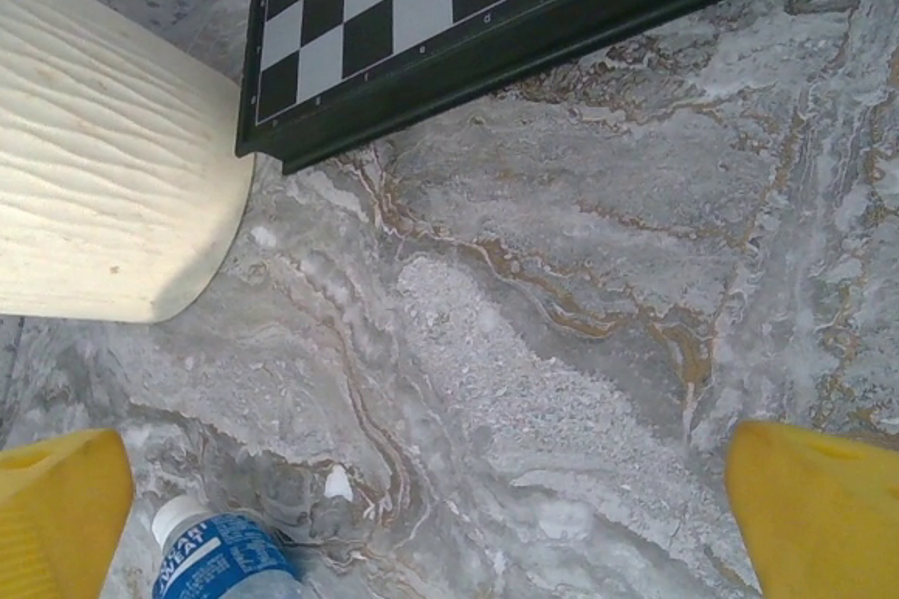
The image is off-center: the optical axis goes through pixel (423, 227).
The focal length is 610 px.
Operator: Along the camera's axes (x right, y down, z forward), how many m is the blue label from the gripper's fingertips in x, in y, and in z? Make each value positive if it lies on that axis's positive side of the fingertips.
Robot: [-0.103, 0.128, 0.213]
